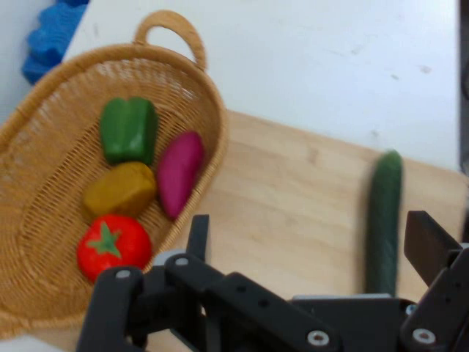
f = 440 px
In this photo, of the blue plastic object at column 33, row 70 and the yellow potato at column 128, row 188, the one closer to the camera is the yellow potato.
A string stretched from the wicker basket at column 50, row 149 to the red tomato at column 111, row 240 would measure 0.198 m.
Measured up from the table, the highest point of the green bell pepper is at 0.086 m.
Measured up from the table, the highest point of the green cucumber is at 0.049 m.
